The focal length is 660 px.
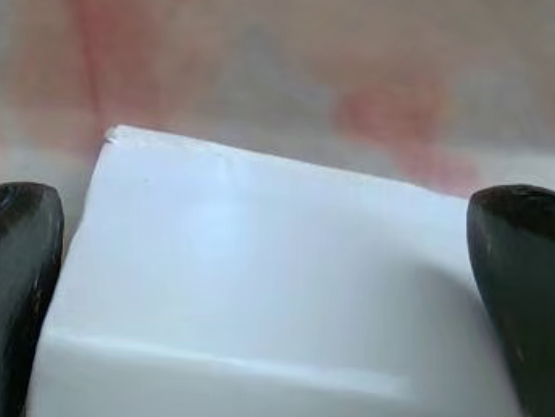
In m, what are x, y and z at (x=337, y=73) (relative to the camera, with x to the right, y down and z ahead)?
(0.015, -0.034, 0.160)

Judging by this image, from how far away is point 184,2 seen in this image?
0.160m

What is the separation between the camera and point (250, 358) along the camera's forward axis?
83 mm

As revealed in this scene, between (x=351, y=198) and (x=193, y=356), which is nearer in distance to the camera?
(x=193, y=356)

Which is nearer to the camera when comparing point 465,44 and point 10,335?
point 10,335

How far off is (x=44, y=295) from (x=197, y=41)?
0.087m

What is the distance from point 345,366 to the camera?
0.085m

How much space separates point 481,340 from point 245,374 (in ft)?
0.114

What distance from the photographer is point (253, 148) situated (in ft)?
0.464

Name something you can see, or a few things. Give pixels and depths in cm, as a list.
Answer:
- wad (256,338): 8.5 cm

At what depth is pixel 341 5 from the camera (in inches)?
6.84

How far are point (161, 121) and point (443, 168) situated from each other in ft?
0.213

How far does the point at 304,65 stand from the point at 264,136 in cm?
2.6

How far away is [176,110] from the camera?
14.2 centimetres

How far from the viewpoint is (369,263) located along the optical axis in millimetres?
105

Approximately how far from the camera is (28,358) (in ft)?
0.258

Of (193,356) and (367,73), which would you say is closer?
(193,356)

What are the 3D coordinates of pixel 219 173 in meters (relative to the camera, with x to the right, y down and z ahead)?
(-0.011, -0.007, 0.116)
